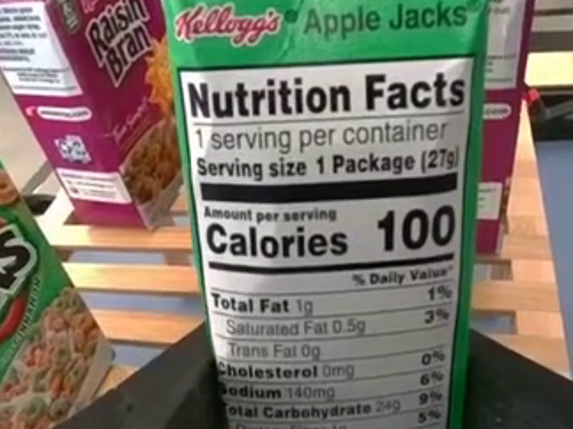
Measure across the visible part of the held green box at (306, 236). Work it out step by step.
Real span: about 3.5 cm
Opposite edges: (193, 236), (473, 236)
Span in pixels = 473 - 193 = 280 px
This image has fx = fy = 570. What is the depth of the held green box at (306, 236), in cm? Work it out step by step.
Distance from the camera = focal length * real span / span in pixels = 570 * 3.5 / 280 = 7.1 cm
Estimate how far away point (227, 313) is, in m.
0.08
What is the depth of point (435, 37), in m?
0.06
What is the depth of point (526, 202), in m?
0.25
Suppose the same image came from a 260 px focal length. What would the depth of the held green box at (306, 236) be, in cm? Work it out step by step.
Distance from the camera = focal length * real span / span in pixels = 260 * 3.5 / 280 = 3.2 cm
